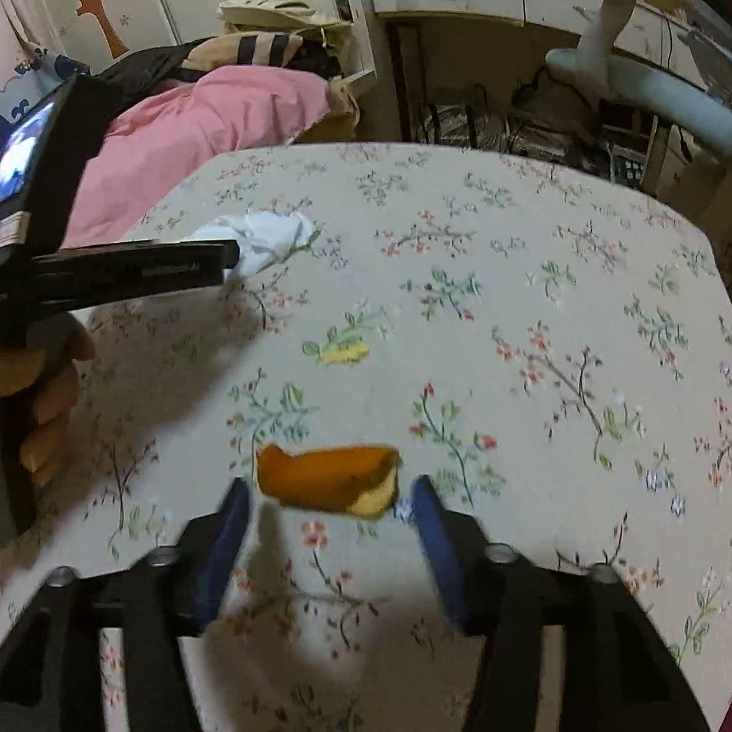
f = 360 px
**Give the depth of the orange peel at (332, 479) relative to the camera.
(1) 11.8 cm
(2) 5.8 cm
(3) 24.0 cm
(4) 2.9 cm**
1

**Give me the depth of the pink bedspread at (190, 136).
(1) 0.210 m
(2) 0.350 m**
2

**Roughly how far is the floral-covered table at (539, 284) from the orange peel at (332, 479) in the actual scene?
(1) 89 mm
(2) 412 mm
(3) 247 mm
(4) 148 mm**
4

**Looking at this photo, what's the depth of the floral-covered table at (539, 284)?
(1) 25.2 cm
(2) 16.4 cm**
2

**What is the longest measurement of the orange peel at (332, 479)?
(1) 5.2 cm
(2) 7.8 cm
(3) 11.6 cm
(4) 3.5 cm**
1

